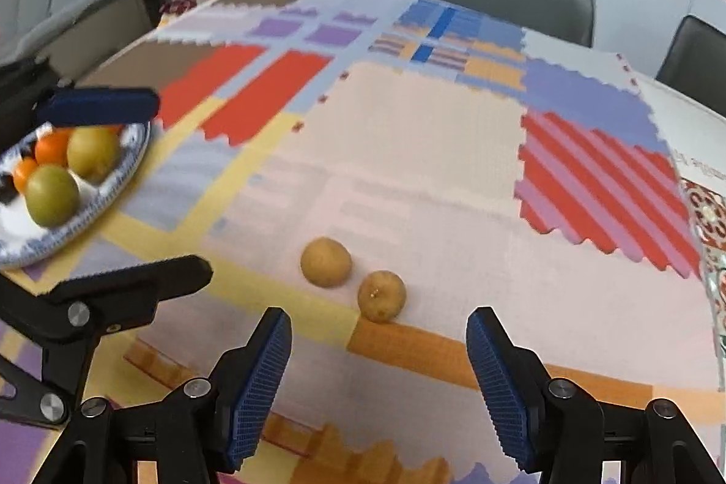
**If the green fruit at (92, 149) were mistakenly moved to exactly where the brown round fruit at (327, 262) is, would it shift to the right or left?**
right

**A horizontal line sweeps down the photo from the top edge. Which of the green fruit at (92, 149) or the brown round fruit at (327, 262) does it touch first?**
the green fruit

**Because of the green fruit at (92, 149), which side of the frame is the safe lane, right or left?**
right

